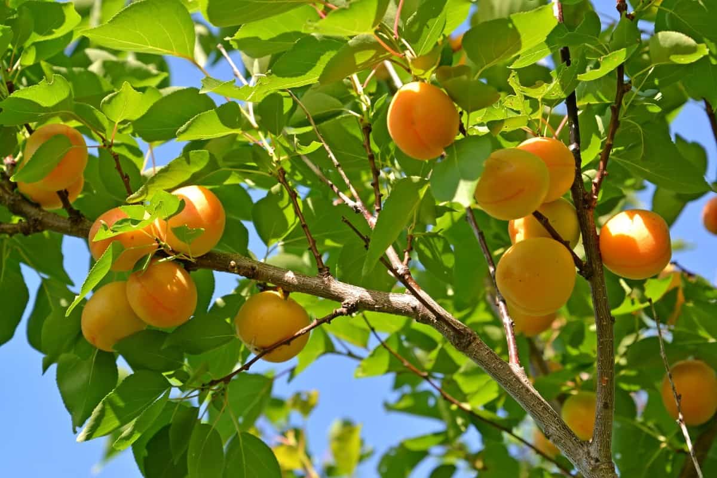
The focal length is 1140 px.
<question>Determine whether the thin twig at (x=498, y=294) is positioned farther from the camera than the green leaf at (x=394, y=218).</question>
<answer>Yes</answer>
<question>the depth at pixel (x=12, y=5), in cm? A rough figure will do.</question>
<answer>Around 80 centimeters</answer>
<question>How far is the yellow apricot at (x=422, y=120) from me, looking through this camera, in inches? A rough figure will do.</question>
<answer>Around 24 inches</answer>
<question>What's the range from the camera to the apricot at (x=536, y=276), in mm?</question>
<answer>Around 663 millimeters</answer>
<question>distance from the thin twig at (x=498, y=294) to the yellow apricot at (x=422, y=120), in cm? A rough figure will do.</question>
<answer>Around 18 centimeters</answer>
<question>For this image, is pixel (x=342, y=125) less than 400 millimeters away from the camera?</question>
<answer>No</answer>
